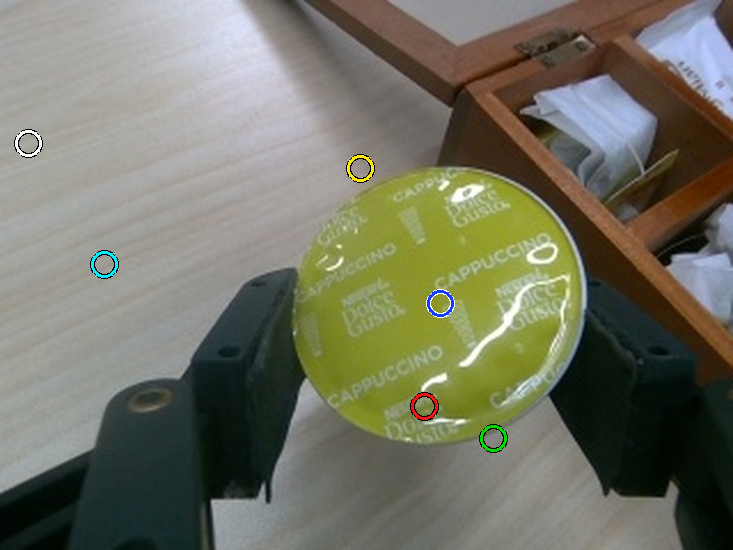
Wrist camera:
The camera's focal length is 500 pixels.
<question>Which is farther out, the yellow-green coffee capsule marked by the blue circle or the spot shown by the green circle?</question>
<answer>I'd go with the spot shown by the green circle.</answer>
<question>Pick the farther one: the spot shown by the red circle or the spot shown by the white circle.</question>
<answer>It would be the spot shown by the white circle.</answer>
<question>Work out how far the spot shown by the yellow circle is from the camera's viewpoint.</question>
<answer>Close to 19.7 cm.</answer>
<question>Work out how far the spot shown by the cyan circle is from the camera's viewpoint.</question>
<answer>16.7 cm from the camera.</answer>
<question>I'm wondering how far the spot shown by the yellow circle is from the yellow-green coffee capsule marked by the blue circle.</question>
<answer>roughly 12.5 cm</answer>
